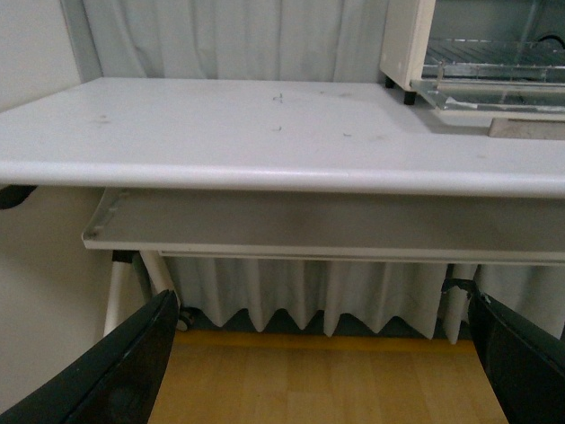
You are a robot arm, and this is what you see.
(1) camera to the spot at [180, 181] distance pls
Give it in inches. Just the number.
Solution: 14.5
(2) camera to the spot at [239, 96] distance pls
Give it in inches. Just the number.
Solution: 24.9
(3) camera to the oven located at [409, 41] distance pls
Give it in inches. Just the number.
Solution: 20.4
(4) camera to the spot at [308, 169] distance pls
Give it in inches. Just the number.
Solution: 14.7
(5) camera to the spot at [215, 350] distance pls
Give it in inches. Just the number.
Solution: 36.1
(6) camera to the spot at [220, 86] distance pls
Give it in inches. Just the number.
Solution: 27.6
